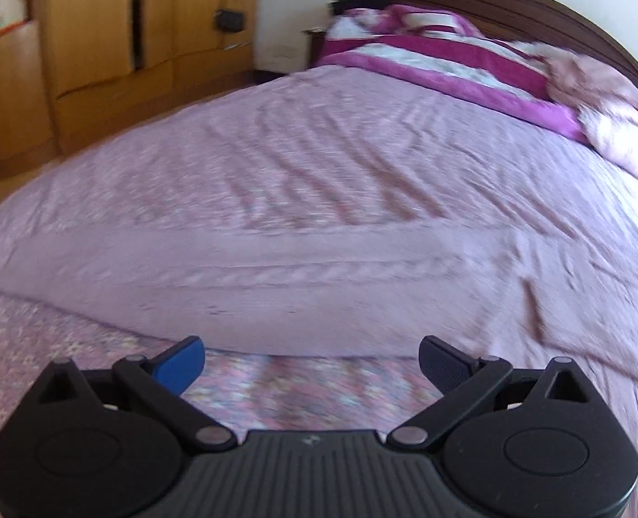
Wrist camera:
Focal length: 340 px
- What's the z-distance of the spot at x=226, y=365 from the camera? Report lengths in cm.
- Somewhere near 20cm.
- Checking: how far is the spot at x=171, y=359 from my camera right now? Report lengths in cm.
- The depth is 11cm.
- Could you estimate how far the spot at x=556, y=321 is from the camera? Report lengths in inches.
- Somewhere near 10in.
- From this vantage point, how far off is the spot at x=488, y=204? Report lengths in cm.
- Looks like 41cm.
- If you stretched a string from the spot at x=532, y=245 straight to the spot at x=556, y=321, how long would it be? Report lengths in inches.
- Estimated: 5in.
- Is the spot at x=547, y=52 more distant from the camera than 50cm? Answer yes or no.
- yes
